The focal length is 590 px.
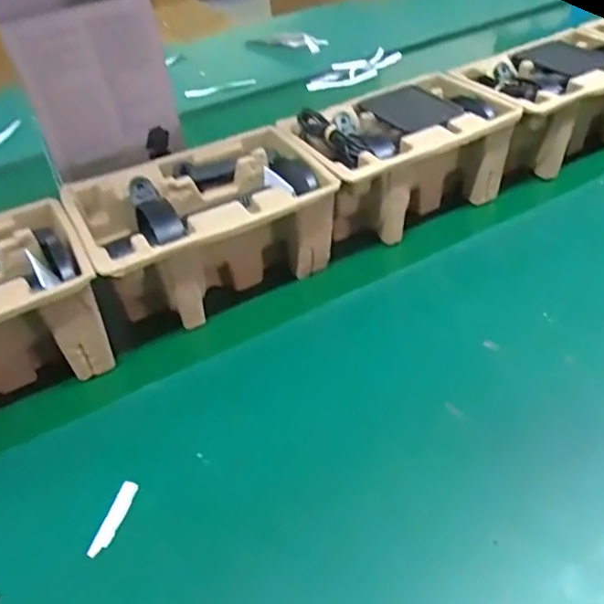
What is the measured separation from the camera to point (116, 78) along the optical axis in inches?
23.97

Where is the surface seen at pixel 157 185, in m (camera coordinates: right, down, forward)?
(-0.136, -0.109, 0.558)

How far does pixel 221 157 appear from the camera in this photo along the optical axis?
586 millimetres

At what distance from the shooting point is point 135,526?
0.409m

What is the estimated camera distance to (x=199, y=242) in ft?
1.580

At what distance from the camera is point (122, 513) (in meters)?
0.414

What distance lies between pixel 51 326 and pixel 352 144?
0.317m

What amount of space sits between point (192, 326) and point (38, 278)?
14.6 centimetres

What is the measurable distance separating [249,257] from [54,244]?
17.6 centimetres

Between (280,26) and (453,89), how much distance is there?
60.8cm

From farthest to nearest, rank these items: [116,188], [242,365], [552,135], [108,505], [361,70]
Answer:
[361,70], [552,135], [116,188], [242,365], [108,505]

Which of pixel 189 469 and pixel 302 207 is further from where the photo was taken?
pixel 302 207

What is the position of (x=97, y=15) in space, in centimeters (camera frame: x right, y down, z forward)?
(-19.4, -27.2, 56.2)

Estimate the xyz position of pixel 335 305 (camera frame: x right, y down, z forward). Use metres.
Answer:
(0.031, 0.003, 0.534)

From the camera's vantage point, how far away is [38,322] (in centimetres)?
47.3

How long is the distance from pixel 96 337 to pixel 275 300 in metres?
0.175

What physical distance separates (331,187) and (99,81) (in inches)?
10.51

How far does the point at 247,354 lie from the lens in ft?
1.623

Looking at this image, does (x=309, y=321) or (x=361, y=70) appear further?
(x=361, y=70)

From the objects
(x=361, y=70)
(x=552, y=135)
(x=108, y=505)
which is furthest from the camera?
(x=361, y=70)

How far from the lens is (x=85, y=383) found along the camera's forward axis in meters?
0.517

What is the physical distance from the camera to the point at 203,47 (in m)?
1.093
